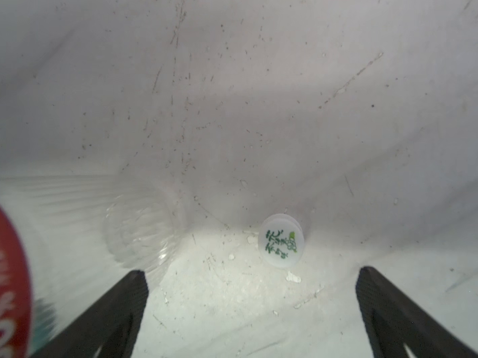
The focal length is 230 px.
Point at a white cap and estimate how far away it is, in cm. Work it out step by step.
Position in the image: (280, 238)
Edge pixels: (258, 240), (304, 240)
Size in pixels = 304 − 258 = 46 px
True size ≈ 2.9 cm
Distance from the camera = focal length × true size ÷ size in pixels = 230 × 2.9 ÷ 46 = 14.5 cm
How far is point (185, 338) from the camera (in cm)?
15.9
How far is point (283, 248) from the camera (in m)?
0.14
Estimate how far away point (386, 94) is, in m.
0.15
